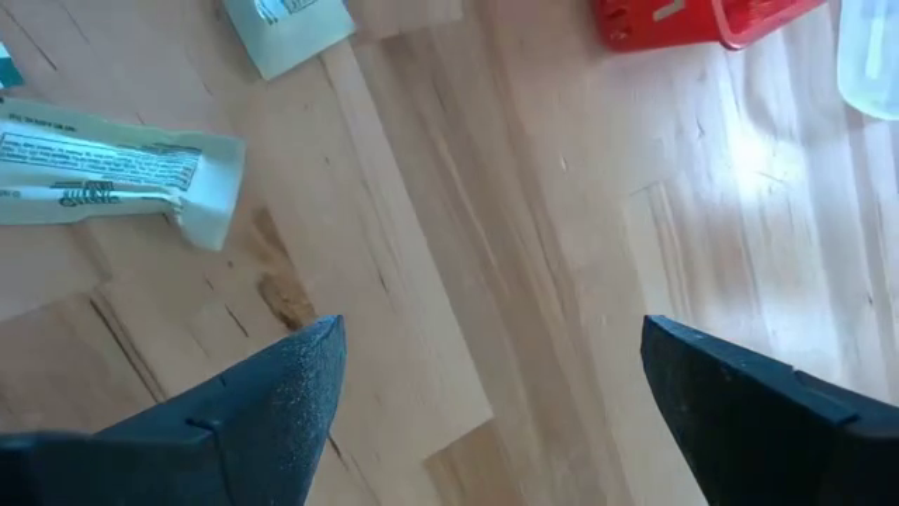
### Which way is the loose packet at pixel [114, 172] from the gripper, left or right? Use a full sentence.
Measured against the claw, the loose packet at pixel [114, 172] lies left.

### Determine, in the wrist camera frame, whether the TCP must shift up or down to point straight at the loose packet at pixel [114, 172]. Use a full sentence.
Per the wrist feed, pointing the jaws at the loose packet at pixel [114, 172] needs a move up.

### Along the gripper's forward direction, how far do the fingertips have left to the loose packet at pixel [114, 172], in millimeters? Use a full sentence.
Along the gripper's pointing direction, the loose packet at pixel [114, 172] lies ahead of the fingertips by 24 millimeters.

